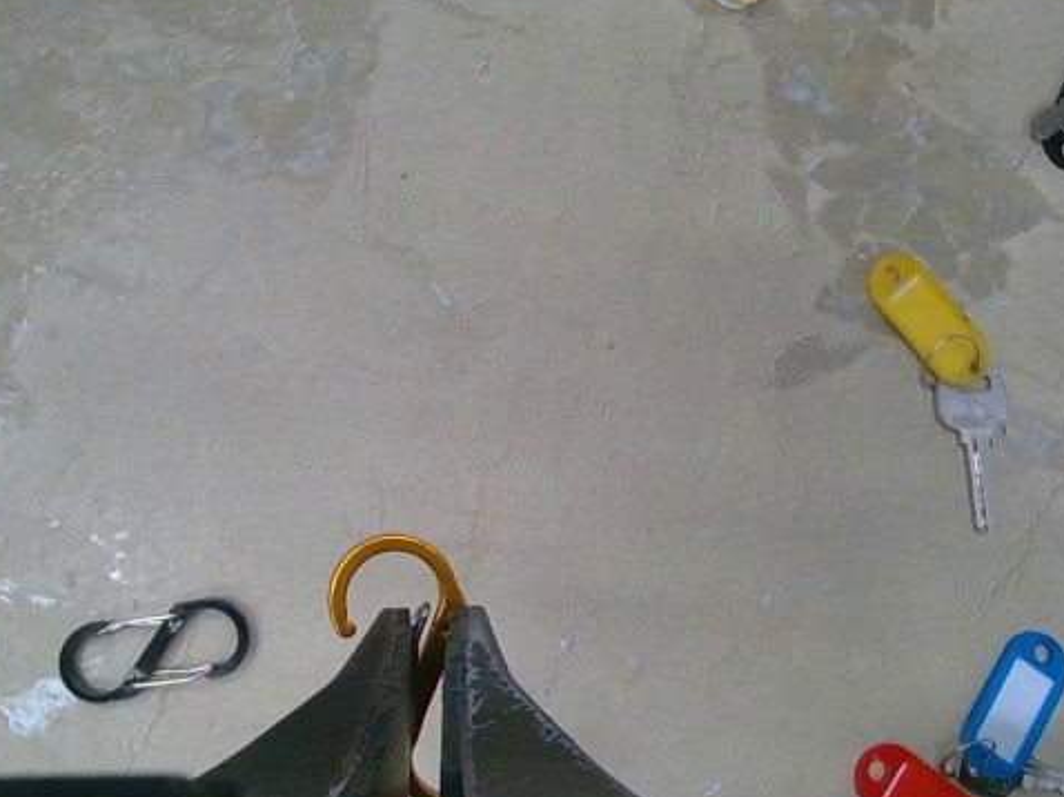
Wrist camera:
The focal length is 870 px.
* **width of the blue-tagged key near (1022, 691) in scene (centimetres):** 2
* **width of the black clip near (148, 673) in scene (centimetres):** 2
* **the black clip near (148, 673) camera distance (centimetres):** 24
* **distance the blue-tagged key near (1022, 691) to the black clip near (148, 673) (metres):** 0.26
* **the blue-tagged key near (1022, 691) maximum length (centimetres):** 5
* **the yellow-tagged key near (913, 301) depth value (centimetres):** 27
